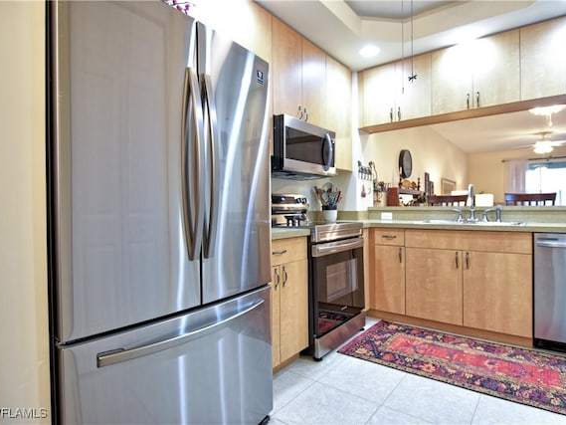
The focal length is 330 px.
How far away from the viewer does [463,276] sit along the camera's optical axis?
260 cm

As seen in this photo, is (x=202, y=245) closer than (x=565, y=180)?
Yes

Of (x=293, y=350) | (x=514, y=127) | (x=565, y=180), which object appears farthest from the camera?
(x=565, y=180)

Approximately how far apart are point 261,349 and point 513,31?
3004 millimetres

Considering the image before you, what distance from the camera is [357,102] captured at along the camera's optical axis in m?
3.36

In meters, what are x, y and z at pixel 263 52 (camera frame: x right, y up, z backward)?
(-0.14, 1.12, -2.31)

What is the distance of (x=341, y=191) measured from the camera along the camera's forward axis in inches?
136

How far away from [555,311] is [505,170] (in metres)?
6.41

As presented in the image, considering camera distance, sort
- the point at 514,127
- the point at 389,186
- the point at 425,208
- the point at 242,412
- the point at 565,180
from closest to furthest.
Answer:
the point at 242,412 < the point at 425,208 < the point at 389,186 < the point at 514,127 < the point at 565,180

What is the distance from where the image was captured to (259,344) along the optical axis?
5.14 feet

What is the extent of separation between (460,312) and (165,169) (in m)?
2.54

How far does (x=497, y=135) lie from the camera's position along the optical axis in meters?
6.18

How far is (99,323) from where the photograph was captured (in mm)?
1012

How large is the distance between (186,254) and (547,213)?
9.61ft

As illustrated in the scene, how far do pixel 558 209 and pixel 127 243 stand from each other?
314cm

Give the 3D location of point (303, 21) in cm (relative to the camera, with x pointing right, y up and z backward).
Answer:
(16, 146, -251)

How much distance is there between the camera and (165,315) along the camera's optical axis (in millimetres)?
1175

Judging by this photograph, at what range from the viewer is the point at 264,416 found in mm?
1607

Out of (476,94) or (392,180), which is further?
(392,180)

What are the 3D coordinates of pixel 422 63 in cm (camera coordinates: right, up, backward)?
(128, 137, -298)

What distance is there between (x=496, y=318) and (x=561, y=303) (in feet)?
1.40

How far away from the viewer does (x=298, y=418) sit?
167 centimetres

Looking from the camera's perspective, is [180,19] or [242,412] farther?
[242,412]
